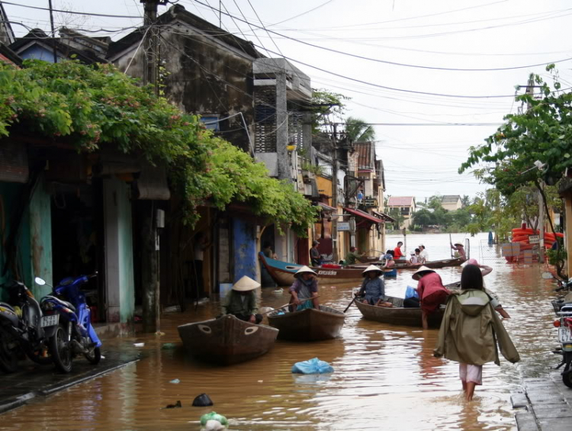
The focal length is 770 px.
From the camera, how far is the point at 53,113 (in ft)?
32.2

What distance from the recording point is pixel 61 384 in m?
9.42

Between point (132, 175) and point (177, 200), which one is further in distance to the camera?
point (177, 200)

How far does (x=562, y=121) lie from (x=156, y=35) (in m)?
7.58

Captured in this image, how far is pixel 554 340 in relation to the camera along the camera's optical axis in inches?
528

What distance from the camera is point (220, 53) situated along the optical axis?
1136 inches

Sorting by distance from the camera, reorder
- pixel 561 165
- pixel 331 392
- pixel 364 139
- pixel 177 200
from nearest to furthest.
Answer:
pixel 331 392
pixel 561 165
pixel 177 200
pixel 364 139

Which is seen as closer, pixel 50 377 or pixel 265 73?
pixel 50 377

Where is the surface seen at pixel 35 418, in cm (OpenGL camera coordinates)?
(-254, -206, -782)

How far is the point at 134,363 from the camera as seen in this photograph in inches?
452

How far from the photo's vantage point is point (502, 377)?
980cm

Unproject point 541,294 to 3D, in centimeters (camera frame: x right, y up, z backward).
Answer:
(791, -244, -2392)

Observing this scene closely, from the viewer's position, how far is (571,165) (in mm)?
12156

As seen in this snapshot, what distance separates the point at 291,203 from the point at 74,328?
50.9ft

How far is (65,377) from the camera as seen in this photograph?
32.5 feet

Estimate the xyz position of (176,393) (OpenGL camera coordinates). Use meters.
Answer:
(-1.32, -2.14, -9.28)

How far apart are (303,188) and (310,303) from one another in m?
19.4

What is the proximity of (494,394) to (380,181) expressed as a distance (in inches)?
2600

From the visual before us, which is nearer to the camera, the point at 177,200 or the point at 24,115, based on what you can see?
the point at 24,115

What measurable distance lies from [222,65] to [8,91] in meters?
19.9

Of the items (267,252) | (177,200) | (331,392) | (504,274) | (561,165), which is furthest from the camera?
(504,274)

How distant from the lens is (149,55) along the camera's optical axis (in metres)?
14.9

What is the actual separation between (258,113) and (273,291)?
275 inches
